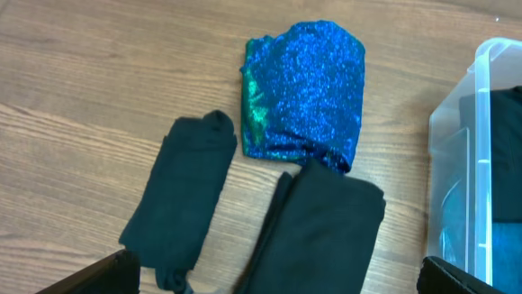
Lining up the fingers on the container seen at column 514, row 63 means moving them 0.273 metres to the right and 0.028 metres up.
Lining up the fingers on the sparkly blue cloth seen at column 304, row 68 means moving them 0.034 metres to the right and 0.017 metres up.
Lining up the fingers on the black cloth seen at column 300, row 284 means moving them 0.024 metres to the right and 0.184 metres down.
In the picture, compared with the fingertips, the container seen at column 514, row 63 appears higher.
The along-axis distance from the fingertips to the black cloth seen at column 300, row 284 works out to 0.155 metres.
